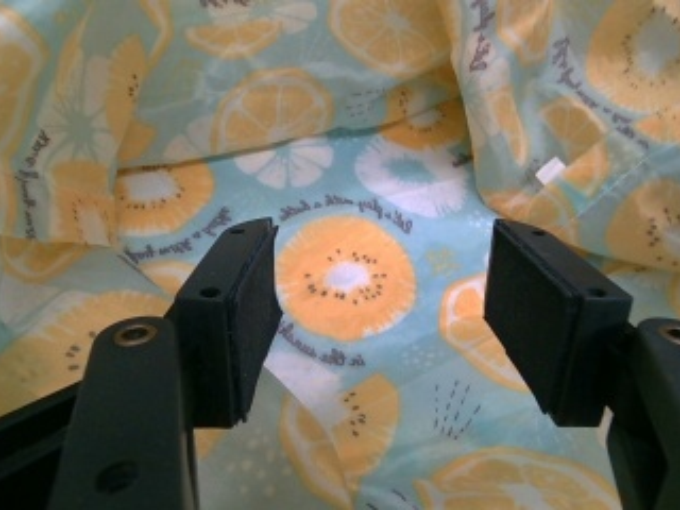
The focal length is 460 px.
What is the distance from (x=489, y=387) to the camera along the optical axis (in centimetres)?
13.8

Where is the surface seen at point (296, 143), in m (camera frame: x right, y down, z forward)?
(-0.018, -0.046, 0.191)

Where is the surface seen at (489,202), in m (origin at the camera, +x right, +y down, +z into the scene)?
(0.061, -0.021, 0.186)

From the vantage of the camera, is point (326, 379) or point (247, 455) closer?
point (247, 455)

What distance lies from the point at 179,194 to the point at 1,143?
7.2 centimetres

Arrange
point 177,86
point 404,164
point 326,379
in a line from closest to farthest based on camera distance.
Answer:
point 326,379, point 177,86, point 404,164

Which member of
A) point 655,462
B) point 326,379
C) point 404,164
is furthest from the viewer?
point 404,164

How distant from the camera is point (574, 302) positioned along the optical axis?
0.07m

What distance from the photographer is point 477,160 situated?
17.9 centimetres

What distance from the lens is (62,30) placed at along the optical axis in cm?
10.8

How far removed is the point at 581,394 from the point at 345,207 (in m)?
0.12

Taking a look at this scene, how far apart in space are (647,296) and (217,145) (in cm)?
16.5

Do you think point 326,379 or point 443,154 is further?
point 443,154

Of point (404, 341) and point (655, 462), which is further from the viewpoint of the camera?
point (404, 341)

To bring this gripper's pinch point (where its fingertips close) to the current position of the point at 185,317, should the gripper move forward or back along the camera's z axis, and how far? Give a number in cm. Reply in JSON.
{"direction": "back", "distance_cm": 4.2}

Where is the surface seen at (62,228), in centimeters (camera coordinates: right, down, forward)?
(-7.0, -0.7, 11.7)

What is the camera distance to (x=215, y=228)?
0.540 feet

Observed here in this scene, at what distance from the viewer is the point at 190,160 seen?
0.18m

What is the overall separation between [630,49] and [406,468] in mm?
172

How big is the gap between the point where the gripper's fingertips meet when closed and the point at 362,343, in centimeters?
4.7

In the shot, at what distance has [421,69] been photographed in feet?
0.63

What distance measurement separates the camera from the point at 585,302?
0.210 ft

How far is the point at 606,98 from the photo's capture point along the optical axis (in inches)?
6.80

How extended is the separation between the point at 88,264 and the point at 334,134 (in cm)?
11.1

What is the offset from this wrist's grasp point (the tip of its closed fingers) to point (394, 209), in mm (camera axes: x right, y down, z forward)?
(8, -20, 68)

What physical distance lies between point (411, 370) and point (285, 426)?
59mm

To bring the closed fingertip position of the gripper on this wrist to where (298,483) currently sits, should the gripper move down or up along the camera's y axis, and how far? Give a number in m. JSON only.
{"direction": "down", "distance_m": 0.044}
